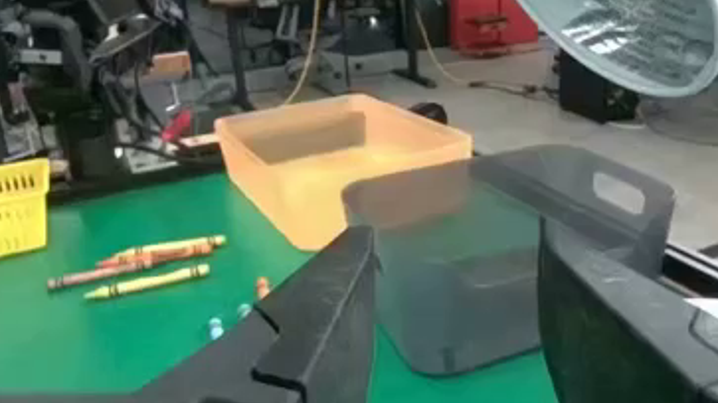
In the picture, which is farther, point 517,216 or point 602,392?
point 517,216

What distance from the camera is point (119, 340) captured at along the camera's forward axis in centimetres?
44.2

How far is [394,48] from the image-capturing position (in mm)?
4880

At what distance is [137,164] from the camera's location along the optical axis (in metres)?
0.751

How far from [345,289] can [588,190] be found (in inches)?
17.26

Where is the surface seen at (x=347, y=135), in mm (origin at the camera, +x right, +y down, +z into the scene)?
(-13, -82, 794)

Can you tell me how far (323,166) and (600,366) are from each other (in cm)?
66.6

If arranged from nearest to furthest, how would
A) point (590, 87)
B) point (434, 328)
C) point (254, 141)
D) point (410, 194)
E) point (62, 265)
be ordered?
point (434, 328) → point (410, 194) → point (62, 265) → point (254, 141) → point (590, 87)

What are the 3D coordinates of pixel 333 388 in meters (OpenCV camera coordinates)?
(-0.003, 0.020, 0.070)

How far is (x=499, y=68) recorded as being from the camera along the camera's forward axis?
15.398 ft

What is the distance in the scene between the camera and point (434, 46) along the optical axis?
16.995 ft

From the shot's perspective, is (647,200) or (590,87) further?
(590,87)

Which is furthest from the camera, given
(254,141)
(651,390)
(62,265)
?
(254,141)

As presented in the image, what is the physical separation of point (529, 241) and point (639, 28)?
26.0cm

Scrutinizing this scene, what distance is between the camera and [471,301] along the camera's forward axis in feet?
1.180

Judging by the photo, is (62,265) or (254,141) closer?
(62,265)

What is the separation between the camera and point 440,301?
0.358 meters

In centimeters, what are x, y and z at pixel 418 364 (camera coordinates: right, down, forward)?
(3.5, 9.4, 38.3)

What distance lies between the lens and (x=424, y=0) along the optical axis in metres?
4.947

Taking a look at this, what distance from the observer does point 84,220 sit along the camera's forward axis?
0.642 metres

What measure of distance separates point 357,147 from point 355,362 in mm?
716

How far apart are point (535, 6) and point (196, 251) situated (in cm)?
36.0

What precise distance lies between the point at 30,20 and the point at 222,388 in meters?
0.560
